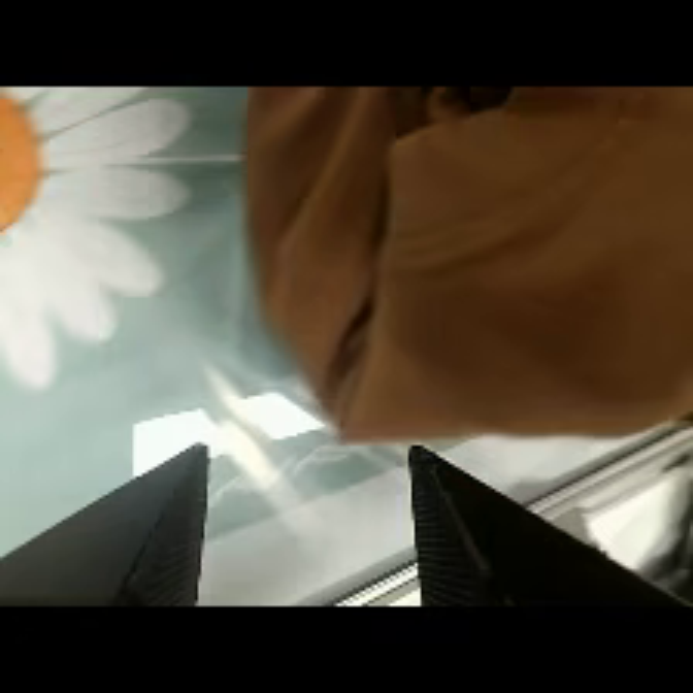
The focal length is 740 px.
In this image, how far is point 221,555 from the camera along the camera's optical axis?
0.280 meters

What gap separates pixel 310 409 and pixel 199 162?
0.342 ft

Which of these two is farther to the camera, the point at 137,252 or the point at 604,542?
the point at 604,542

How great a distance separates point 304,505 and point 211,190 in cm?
13.5

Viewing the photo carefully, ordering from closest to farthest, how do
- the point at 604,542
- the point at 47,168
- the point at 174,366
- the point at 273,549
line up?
the point at 47,168, the point at 174,366, the point at 273,549, the point at 604,542

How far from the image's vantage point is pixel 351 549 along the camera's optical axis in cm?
32.9

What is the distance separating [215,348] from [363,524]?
125 millimetres

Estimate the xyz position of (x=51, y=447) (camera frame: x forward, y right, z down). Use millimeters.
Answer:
(220, -81, 26)

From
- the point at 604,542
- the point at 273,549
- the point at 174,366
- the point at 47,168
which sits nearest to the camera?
the point at 47,168

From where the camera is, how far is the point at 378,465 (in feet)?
1.050

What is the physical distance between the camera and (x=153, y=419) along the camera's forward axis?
0.240 meters

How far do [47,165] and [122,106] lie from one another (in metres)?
0.026

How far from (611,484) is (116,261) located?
1.203ft

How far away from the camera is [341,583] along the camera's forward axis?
334mm

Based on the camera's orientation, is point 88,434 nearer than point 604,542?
Yes

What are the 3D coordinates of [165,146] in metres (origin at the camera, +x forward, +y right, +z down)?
(0.212, -0.045, -0.061)

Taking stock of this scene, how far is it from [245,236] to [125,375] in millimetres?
58

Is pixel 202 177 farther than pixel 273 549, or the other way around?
pixel 273 549

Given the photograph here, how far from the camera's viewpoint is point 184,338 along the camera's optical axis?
0.777 ft

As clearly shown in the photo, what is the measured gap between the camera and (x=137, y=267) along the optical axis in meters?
0.219

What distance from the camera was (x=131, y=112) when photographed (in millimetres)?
203

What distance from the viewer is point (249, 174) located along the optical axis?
0.229 m

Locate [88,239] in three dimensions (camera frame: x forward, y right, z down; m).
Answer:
(0.207, -0.065, -0.033)
